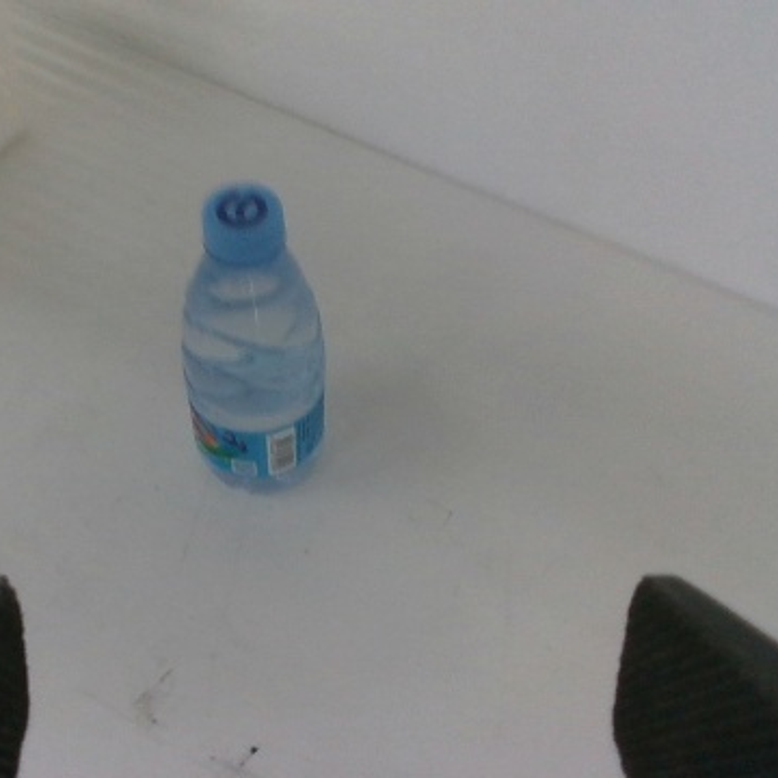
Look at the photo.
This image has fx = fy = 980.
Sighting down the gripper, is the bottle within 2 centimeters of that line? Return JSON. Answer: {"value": false}
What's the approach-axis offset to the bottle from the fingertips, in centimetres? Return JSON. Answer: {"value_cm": 27.2}
